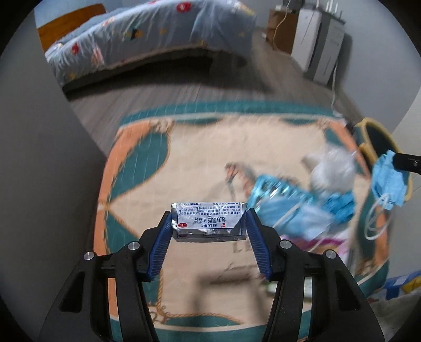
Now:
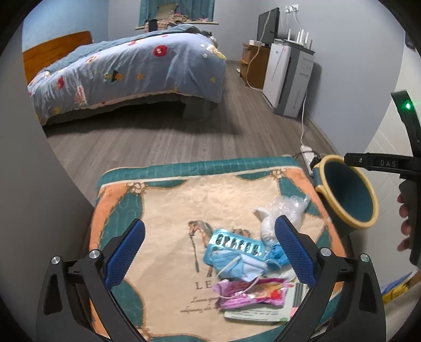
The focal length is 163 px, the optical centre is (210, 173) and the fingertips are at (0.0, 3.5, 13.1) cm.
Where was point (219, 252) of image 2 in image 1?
[268, 201]
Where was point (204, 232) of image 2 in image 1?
[245, 177]
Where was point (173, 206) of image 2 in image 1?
[207, 146]
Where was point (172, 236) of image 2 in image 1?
[205, 181]
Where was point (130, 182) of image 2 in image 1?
[154, 119]
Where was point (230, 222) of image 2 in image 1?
[277, 168]
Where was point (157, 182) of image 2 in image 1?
[187, 120]
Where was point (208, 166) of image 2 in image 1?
[247, 106]
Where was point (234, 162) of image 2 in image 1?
[276, 105]
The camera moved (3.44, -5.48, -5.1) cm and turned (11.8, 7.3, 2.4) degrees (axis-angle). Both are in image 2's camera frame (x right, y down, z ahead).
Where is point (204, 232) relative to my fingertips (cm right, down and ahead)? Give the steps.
Same point in image 1: (245, 177)
Lens distortion: too large to triangulate
Estimated depth ≈ 28.3 cm
Right of the camera ≈ -1.2 cm
Down from the camera ≈ 10.6 cm
From the fingertips = (right, down, depth) − fingertips = (-1.2, 10.6, 28.3) − (0.0, 3.5, 13.1) = (-1.2, 7.1, 15.2) cm
Between the fingers? no
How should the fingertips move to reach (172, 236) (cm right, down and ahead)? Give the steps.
Same point in image 1: (205, 181)
Lens distortion: too large to triangulate
Estimated depth ≈ 27.1 cm
Right of the camera ≈ -6.9 cm
Down from the camera ≈ 11.3 cm
From the fingertips = (right, down, depth) − fingertips = (-6.9, 11.3, 27.1) − (0.0, 3.5, 13.1) = (-6.9, 7.8, 14.0) cm
Between the fingers? no
